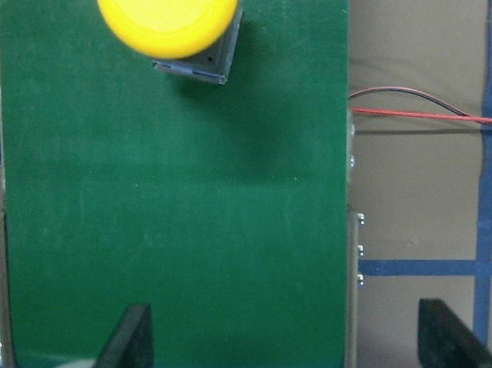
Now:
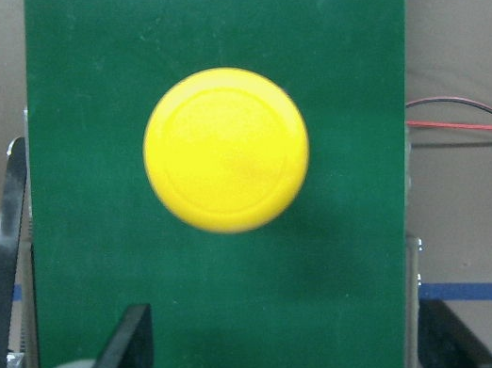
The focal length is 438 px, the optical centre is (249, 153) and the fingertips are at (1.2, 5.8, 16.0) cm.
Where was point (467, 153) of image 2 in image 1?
[412, 140]
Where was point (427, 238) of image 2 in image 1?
[373, 217]
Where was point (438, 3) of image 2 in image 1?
out of view
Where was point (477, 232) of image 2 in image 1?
[422, 212]
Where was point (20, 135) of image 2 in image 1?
out of view
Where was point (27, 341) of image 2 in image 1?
[0, 308]
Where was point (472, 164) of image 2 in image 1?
[417, 149]
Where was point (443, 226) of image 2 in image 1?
[389, 206]
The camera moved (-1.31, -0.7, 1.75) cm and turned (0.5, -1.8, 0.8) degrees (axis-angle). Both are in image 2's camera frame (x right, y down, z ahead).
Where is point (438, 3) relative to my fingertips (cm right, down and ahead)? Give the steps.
Same point in image 1: out of view, so can't triangulate
Depth: about 23.6 cm
Right of the camera = (x - centre x) * depth / focal length = (438 - 249) * 23.6 / 438 = 10.2 cm
Down from the camera = (y - centre y) * depth / focal length = (3 - 153) * 23.6 / 438 = -8.1 cm
Offset = (right, down, depth) - fingertips = (10.2, -8.1, 23.6) - (1.2, 5.8, 16.0) = (9.0, -13.9, 7.6) cm
If I closed now, would that point be between the fingertips? no
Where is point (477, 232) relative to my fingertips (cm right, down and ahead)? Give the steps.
Same point in image 1: (422, 212)
Lens distortion: small
Corrected for the turn = (422, 212) rotated by (-0.5, 1.8, -0.8) degrees = (439, 214)
Shift in x = 439 - 477 = -38 px
Pixels from centre = 439 - 249 = 190 px
Depth = (focal length * move right - pixels from centre * move ahead) / shift = (438 * (-1.31) - 190 * 1.75) / (-38) = (-573.78 - 332.5) / (-38) = -906.28 / (-38) = 23.8 cm
Right of the camera = (x - centre x) * depth / focal length = (477 - 249) * 23.8 / 438 = 12.4 cm
Down from the camera = (y - centre y) * depth / focal length = (232 - 153) * 23.8 / 438 = 4.3 cm
Offset = (right, down, depth) - fingertips = (12.4, 4.3, 23.8) - (1.2, 5.8, 16.0) = (11.2, -1.5, 7.8) cm
If I closed now, would that point be between the fingertips? no
